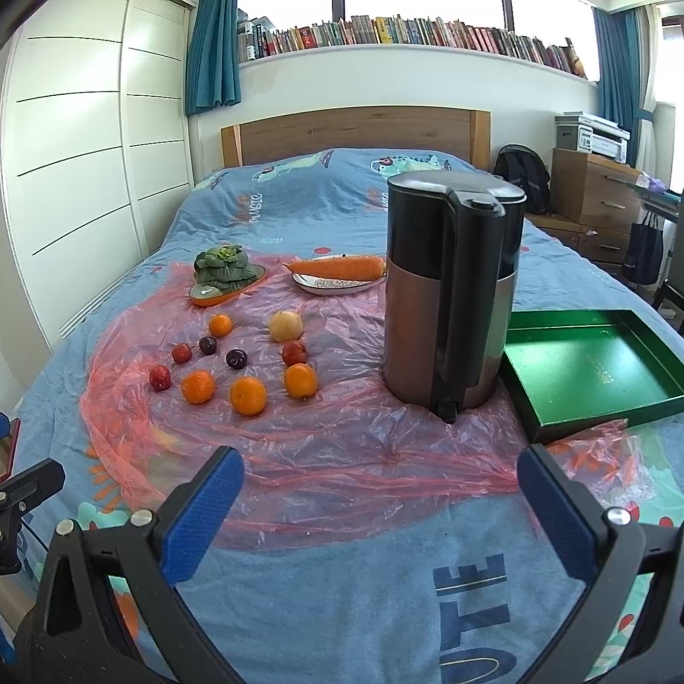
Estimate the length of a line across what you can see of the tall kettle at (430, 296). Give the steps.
True size ≈ 12.4 cm
Edge pixels: (386, 295), (512, 298)
Size in the image = sqrt((512 - 386)^2 + (298 - 295)^2) = 126 px
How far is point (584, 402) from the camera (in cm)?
33.7
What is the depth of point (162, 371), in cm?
37.6
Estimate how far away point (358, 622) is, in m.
0.175
